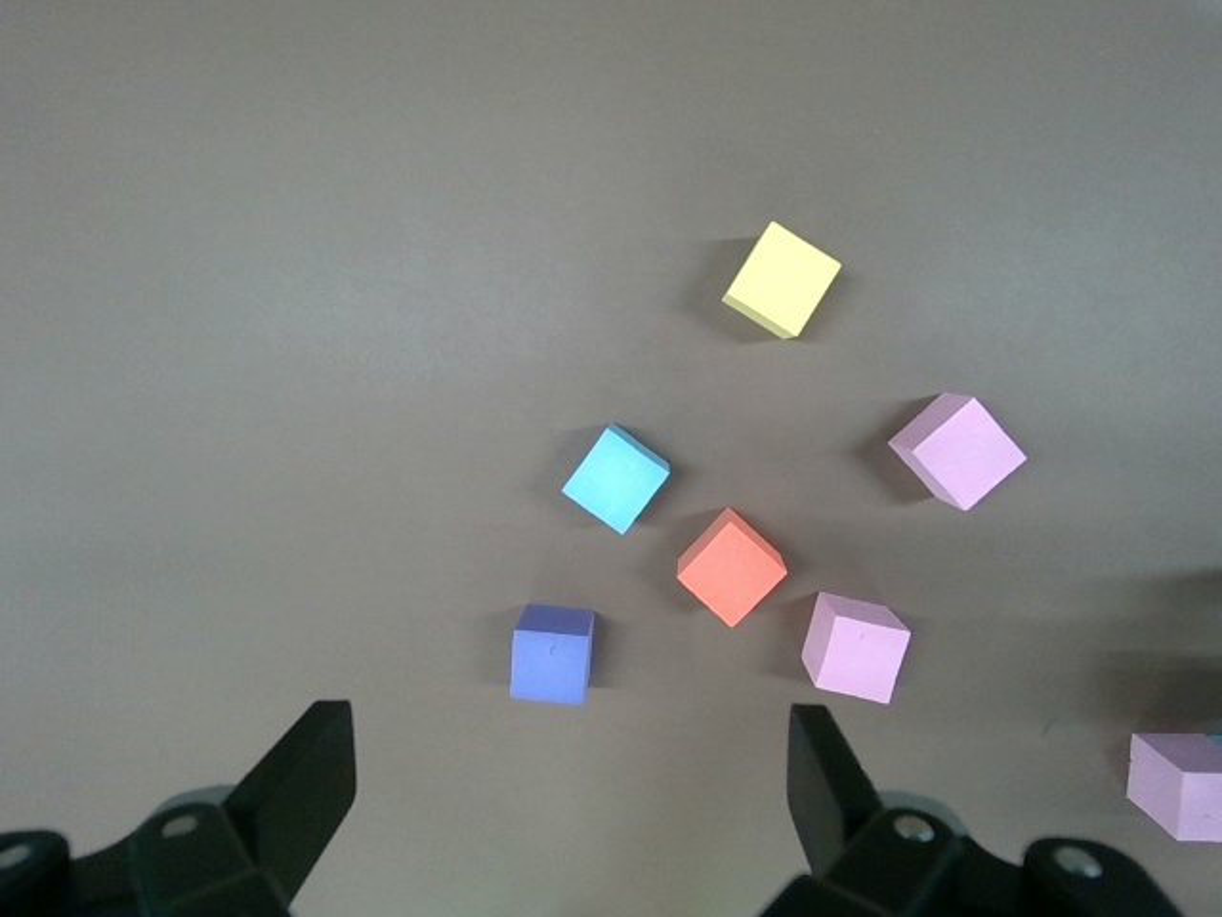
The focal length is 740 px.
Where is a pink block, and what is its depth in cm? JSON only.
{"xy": [1173, 765], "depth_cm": 58.6}
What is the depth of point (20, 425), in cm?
65.0
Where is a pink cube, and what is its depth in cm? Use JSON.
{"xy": [951, 444], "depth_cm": 54.8}
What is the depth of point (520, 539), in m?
0.64
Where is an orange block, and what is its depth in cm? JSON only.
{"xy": [732, 568], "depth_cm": 57.1}
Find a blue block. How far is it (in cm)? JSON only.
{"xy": [617, 478], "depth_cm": 56.9}
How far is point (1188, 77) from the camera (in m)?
0.56
